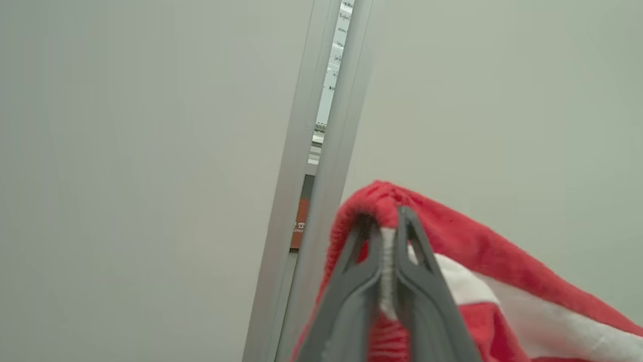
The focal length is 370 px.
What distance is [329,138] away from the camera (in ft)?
1.514

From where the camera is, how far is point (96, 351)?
405 mm

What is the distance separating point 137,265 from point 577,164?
0.698m

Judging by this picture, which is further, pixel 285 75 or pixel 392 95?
pixel 392 95

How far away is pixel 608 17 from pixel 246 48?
24.06 inches

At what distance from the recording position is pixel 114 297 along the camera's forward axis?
0.404 m

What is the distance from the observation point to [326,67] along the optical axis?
1.460ft

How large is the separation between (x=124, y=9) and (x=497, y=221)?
55.8 centimetres

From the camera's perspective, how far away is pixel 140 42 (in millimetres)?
382

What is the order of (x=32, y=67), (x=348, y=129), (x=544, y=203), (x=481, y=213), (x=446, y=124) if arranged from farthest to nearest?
(x=544, y=203) > (x=481, y=213) > (x=446, y=124) > (x=348, y=129) > (x=32, y=67)

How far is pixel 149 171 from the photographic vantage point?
399mm

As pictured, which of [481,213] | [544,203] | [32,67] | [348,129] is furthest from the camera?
[544,203]

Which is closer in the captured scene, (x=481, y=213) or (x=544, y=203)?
(x=481, y=213)

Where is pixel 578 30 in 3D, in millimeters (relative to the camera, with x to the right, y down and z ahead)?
(421, -251, 551)

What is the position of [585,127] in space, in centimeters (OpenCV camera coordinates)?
(47.2, -9.8, 59.6)

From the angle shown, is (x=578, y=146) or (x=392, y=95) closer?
(x=392, y=95)

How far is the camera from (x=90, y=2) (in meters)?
0.365

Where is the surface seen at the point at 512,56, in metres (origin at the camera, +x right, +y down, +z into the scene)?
(0.287, -0.189, 0.521)

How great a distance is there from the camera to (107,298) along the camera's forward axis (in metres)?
0.402

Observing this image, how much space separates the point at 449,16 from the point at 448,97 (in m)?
0.105

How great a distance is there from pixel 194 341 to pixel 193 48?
0.324m

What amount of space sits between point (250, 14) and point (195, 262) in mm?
277

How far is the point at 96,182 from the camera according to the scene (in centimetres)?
38.5
